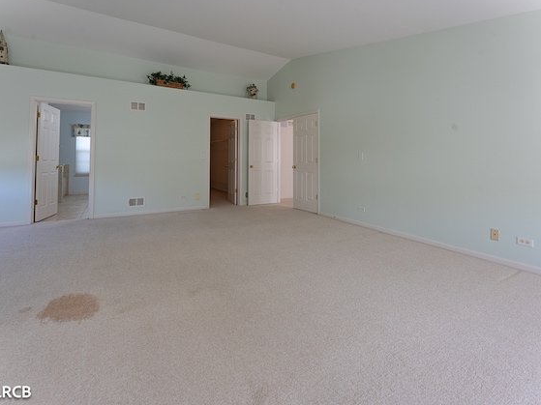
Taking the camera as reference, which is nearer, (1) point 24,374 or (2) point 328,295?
(1) point 24,374

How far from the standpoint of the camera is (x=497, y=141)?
2861mm

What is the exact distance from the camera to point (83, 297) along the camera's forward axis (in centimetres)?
207

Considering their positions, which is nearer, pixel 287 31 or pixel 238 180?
pixel 287 31

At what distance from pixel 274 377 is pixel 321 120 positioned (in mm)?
4768

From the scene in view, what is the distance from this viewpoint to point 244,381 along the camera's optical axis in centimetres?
127

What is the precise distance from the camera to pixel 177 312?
1872 mm

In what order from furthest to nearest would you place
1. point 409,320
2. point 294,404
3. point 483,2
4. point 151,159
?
point 151,159
point 483,2
point 409,320
point 294,404

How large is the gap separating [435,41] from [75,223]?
589 cm

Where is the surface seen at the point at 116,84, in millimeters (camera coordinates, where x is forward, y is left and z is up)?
(4994, 2769, 2131)

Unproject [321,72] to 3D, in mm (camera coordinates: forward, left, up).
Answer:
(5206, -988, 2503)

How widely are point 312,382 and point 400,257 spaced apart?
217 centimetres

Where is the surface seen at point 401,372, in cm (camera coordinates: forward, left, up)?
(132, -64, -83)

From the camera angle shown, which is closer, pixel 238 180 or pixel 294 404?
pixel 294 404

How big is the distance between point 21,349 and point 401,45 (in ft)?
16.1

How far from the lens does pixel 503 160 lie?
9.28ft

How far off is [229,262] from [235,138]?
169 inches

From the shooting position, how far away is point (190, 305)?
6.44 feet

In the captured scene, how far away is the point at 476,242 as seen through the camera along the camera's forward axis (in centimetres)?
307

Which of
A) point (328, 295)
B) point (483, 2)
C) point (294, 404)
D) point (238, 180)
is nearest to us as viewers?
point (294, 404)

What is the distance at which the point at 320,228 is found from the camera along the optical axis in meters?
4.35

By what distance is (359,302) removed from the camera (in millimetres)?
2015

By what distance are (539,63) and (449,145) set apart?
104 cm
